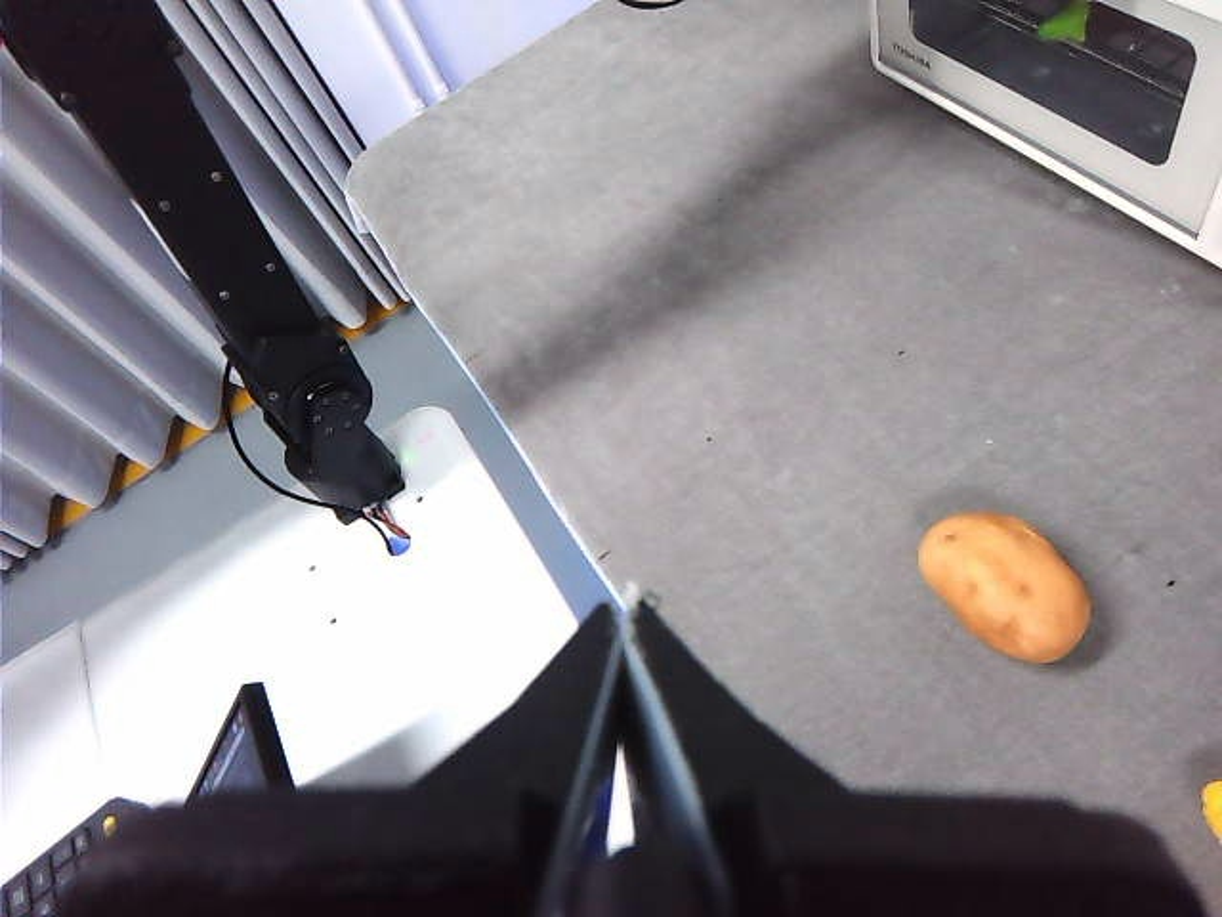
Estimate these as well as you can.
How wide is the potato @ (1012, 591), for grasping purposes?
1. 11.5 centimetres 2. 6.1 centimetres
2
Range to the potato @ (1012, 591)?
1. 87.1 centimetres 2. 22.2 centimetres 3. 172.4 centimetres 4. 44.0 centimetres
4
